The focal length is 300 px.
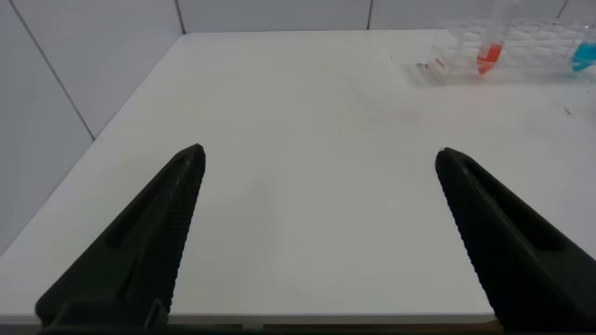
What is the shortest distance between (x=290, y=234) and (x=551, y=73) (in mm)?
485

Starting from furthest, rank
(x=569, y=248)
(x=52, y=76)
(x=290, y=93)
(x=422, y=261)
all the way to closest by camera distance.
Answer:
(x=290, y=93)
(x=52, y=76)
(x=422, y=261)
(x=569, y=248)

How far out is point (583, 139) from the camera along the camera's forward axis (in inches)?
13.59

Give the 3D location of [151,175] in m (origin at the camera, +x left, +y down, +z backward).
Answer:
(0.153, 0.010, -0.326)

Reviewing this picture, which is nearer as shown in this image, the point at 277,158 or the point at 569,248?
the point at 569,248

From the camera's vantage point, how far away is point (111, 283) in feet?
0.205

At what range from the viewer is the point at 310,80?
0.465 meters

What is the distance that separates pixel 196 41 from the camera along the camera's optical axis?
595 millimetres

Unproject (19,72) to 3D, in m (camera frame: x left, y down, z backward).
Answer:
(0.253, -0.087, -0.276)

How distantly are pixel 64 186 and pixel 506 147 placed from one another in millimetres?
489

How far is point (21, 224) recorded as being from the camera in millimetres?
277

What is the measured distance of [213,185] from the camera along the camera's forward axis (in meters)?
0.312

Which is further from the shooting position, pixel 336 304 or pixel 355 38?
pixel 355 38

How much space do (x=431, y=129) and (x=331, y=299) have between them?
0.248 metres

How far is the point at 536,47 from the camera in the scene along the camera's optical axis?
0.473m

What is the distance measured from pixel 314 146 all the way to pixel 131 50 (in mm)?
324

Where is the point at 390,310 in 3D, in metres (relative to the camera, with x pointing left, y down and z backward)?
(-0.072, 0.105, -0.217)

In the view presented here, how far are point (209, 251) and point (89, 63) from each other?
0.937ft

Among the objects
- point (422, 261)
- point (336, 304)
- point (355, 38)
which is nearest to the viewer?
point (336, 304)

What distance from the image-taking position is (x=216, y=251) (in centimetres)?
25.6

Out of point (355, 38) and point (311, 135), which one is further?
point (355, 38)

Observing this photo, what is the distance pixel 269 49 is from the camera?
554mm

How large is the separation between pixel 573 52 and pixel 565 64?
0.025m
